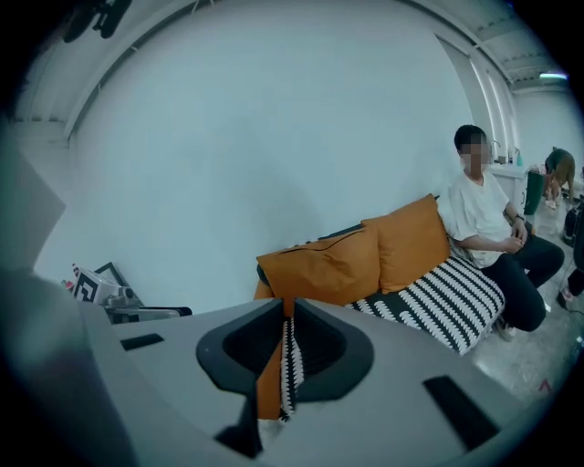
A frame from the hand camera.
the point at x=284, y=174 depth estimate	24 in
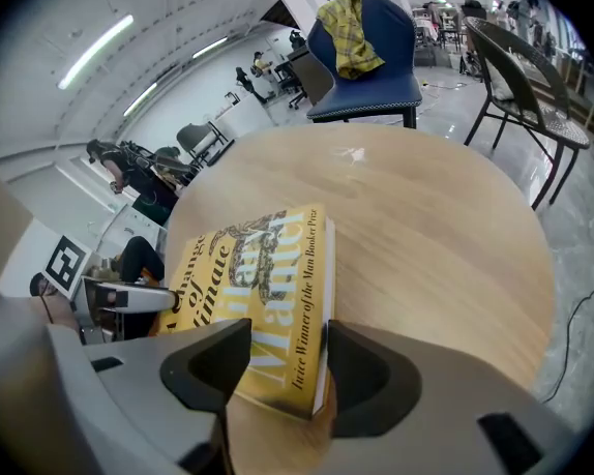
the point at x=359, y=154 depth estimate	7 in
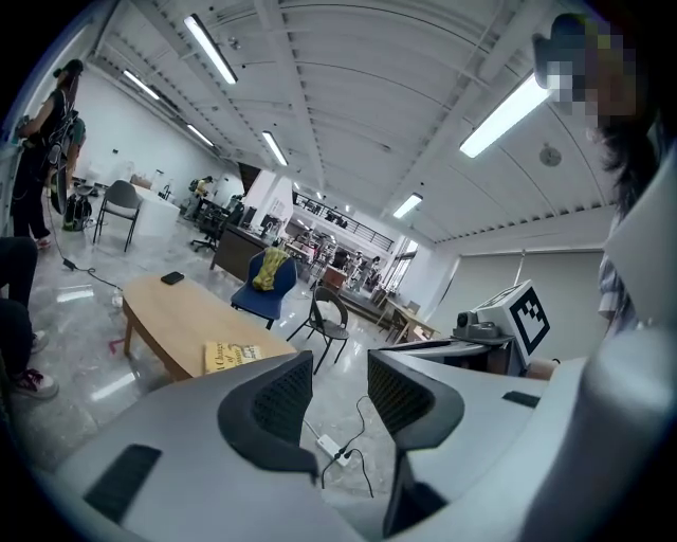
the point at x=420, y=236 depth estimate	158 in
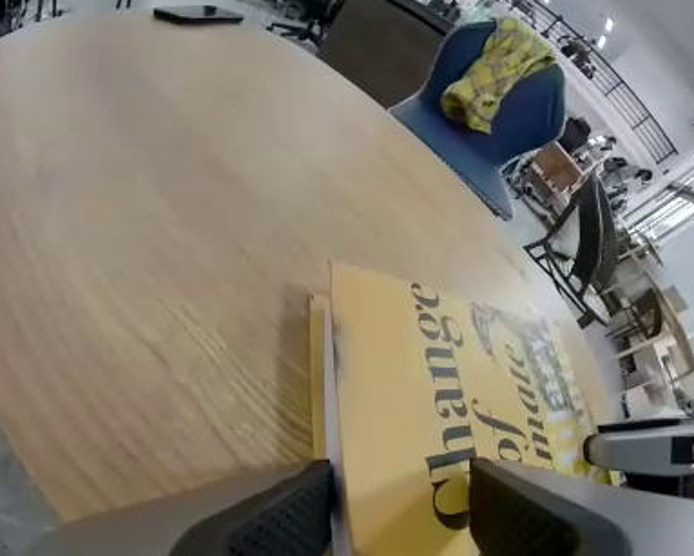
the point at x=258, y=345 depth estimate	5 in
